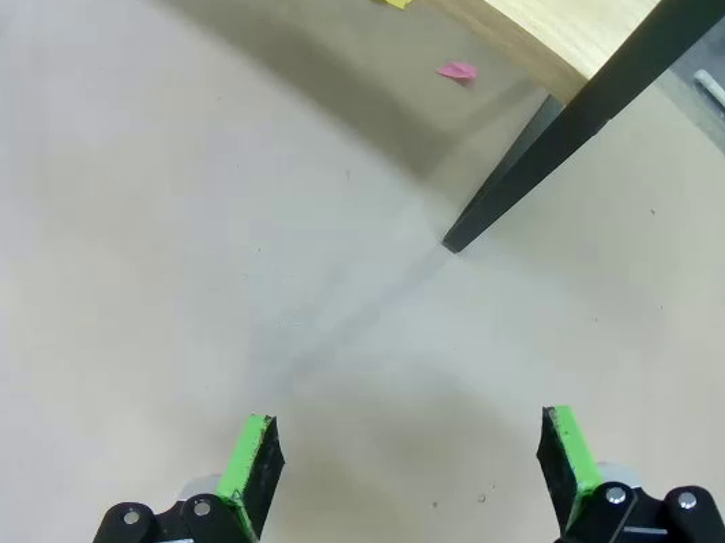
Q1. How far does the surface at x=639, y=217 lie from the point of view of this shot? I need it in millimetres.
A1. 247 millimetres

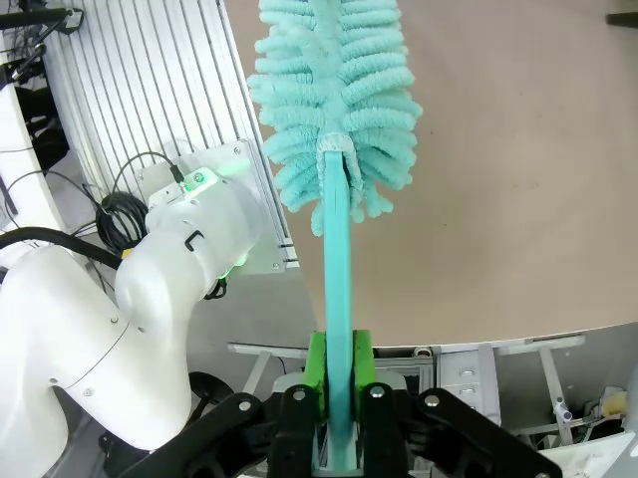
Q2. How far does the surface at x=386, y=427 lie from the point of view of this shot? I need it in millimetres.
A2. 88 millimetres

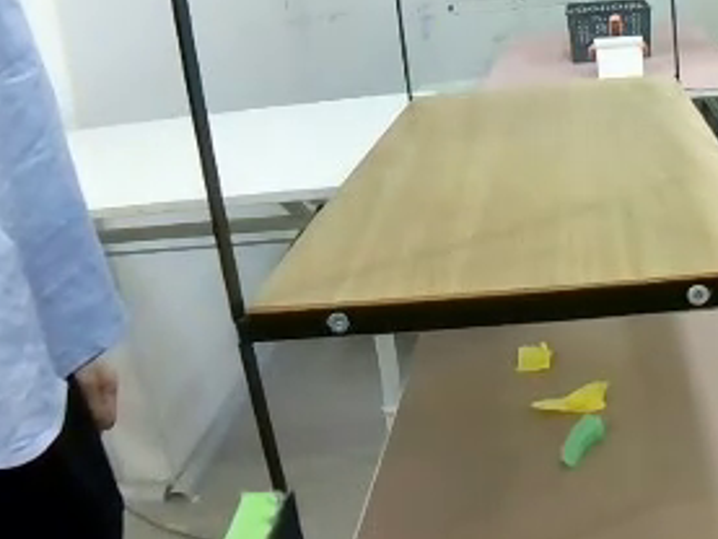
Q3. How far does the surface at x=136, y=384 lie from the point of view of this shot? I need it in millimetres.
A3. 1973 millimetres

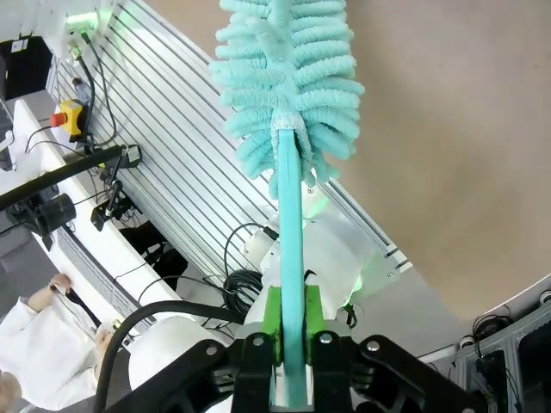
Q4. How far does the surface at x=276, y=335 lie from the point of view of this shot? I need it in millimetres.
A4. 109 millimetres

